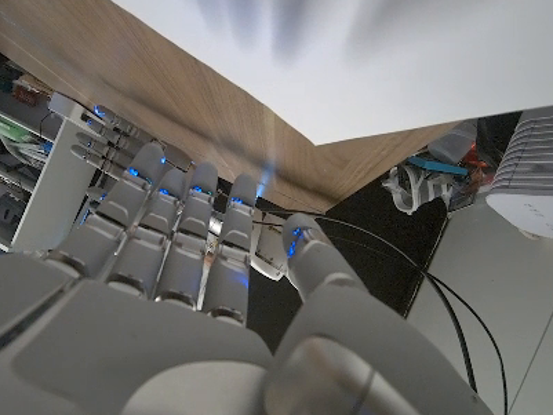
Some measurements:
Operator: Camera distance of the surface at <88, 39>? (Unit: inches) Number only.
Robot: 11.3
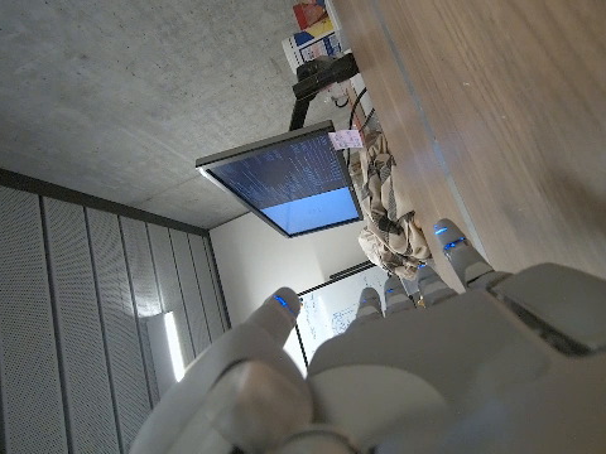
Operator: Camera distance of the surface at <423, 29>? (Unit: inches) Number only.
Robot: 8.2
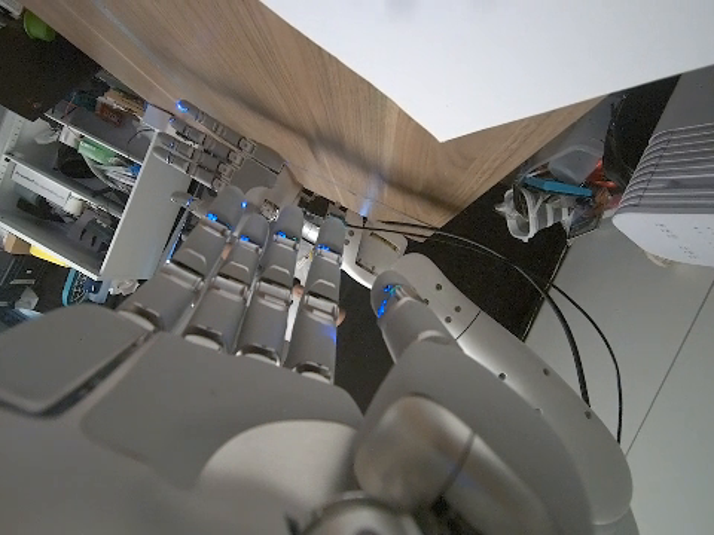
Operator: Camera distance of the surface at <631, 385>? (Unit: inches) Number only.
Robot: 46.6
